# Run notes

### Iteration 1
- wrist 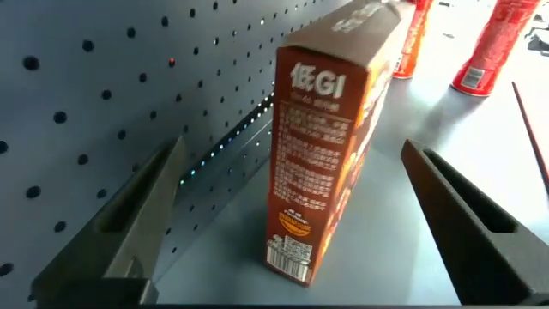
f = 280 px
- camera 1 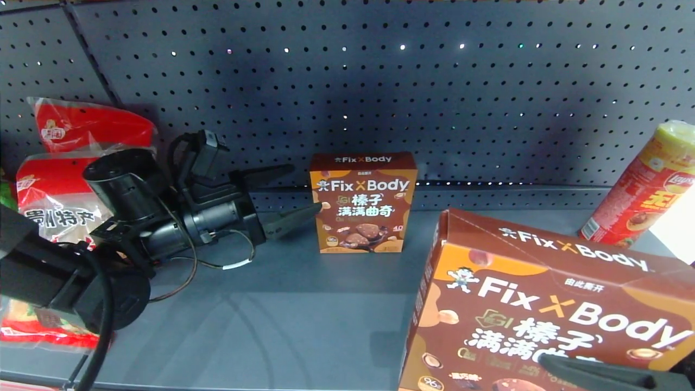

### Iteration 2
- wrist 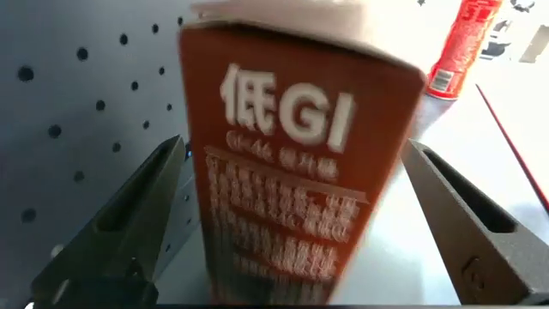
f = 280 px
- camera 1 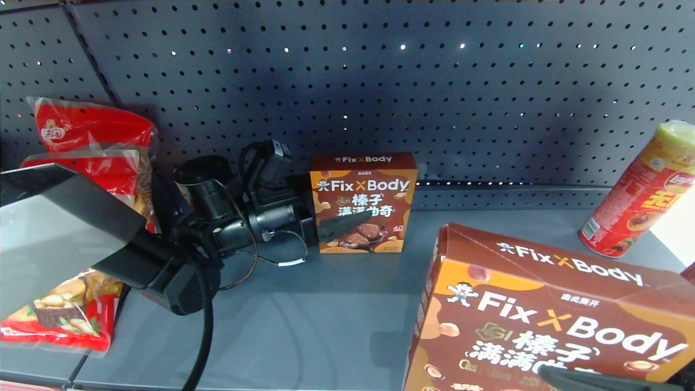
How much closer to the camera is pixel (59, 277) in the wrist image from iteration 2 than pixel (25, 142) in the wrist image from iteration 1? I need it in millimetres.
55 millimetres
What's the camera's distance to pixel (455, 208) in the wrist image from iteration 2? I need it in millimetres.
88 millimetres
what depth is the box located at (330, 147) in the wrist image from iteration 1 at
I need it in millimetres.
123 millimetres
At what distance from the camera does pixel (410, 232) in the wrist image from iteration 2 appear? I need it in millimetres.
225 millimetres
